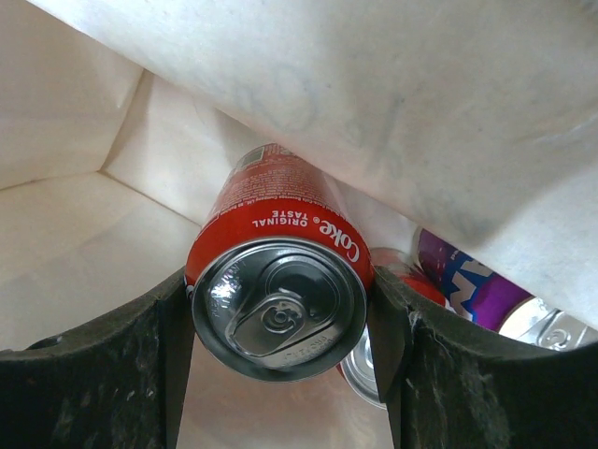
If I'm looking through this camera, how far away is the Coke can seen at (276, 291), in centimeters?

11.1

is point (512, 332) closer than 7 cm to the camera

No

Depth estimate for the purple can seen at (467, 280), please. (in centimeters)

18.5

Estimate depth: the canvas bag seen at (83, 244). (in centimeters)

19.0

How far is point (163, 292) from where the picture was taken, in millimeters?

110

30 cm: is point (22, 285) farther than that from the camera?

No

